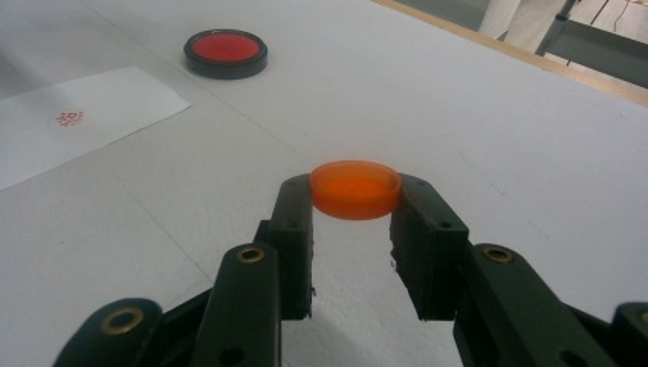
<question>How distant is the surface at x=223, y=193 from the paper slip at x=84, y=121? Round it. Say it as you would aloud.</question>
<answer>Eleven centimetres</answer>
<question>Which is farther out, the surface at x=161, y=23 or the surface at x=627, y=204?</question>
<answer>The surface at x=161, y=23</answer>
<question>Which is closer: the surface at x=448, y=259, the paper slip at x=84, y=121?</question>
<answer>The surface at x=448, y=259</answer>
